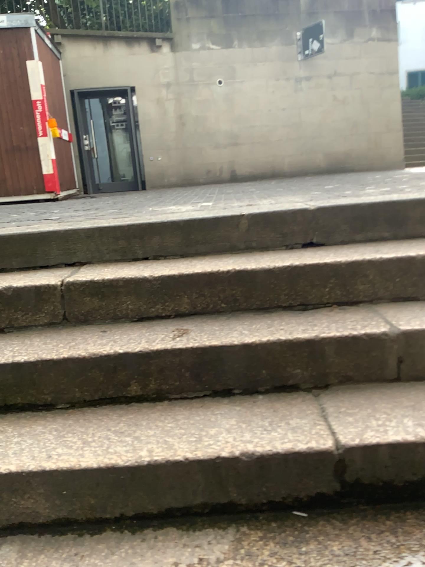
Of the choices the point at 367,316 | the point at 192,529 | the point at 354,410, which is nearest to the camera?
the point at 192,529

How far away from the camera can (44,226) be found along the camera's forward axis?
6.55 ft

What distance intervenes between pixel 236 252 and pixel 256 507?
1020mm

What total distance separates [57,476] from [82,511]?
12cm

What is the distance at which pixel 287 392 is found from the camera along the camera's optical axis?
146cm

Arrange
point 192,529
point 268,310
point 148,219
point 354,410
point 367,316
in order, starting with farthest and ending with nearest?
point 148,219 > point 268,310 > point 367,316 > point 354,410 > point 192,529

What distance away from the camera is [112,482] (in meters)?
1.18

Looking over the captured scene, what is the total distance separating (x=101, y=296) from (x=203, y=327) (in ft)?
1.33

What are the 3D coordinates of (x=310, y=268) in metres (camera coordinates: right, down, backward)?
(0.36, -0.03, -1.69)

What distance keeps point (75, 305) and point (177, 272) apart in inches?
15.3

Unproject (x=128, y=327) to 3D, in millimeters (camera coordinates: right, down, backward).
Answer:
(-291, 177, -1639)

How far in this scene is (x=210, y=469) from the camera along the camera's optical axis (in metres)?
1.17

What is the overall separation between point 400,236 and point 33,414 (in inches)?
60.4

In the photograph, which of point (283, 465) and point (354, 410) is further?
point (354, 410)

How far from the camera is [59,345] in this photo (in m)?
1.50

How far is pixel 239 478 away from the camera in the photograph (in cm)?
118

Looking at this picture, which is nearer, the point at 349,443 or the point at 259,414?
the point at 349,443

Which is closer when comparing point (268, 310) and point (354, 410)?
point (354, 410)

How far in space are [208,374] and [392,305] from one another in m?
0.71

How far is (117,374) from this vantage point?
4.77ft

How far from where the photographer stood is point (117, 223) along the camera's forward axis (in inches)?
77.0

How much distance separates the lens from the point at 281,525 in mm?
1146

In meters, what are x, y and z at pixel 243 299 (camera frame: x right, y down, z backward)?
(0.12, 0.08, -1.71)
